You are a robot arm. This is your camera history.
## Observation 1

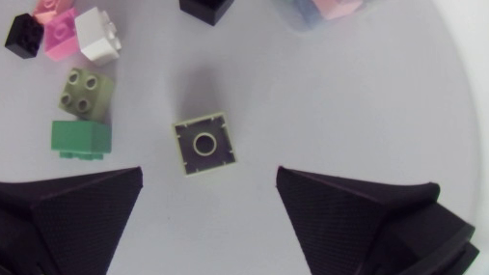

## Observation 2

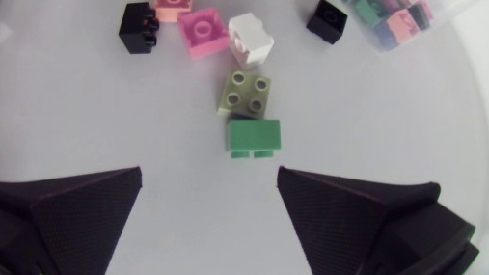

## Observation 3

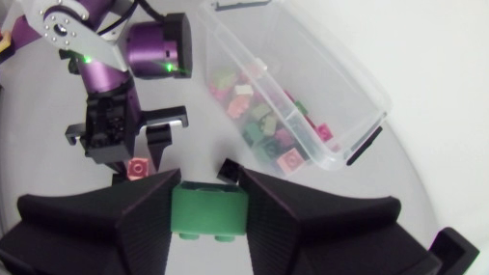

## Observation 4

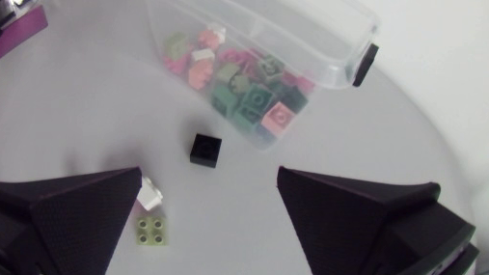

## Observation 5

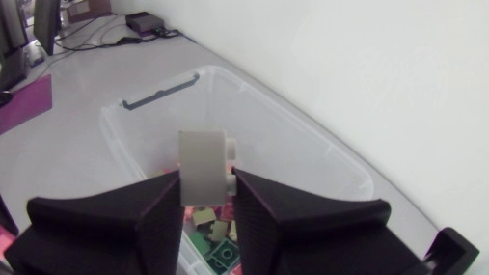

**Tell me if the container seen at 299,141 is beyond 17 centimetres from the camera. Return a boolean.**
True

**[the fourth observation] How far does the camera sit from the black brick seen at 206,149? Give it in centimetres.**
Around 25.5 centimetres.

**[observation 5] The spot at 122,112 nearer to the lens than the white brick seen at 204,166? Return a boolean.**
False

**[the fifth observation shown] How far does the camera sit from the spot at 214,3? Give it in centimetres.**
Around 61.3 centimetres.

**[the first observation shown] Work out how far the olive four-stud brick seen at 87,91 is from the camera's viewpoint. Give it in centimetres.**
Around 11.2 centimetres.

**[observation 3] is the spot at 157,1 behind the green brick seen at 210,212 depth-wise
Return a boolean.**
True

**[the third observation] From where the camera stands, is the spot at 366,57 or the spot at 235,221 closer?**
The spot at 235,221.

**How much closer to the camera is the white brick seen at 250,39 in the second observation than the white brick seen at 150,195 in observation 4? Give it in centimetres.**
6.3 centimetres.

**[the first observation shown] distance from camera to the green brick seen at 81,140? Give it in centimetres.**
Around 10.0 centimetres.

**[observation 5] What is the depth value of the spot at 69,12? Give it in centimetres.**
Around 129.2 centimetres.

